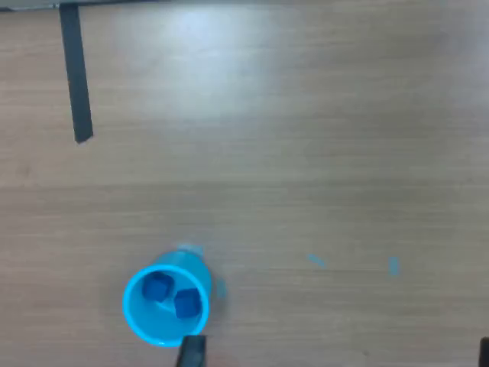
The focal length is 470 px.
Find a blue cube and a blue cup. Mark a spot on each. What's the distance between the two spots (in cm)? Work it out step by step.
Blue cube: pixel (187, 298), depth ≈ 57.5 cm
Blue cup: pixel (153, 320), depth ≈ 57.8 cm
Difference across the image ≈ 5.0 cm
Depth difference = 57.8 - 57.5 = 0.3 cm
Straight-line distance = sqrt(difference across the image^2 + depth difference^2) = sqrt(5.0^2 + 0.3^2) = 5.0 cm
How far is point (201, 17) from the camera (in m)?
0.54
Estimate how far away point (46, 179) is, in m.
0.59
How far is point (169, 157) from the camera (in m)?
0.57
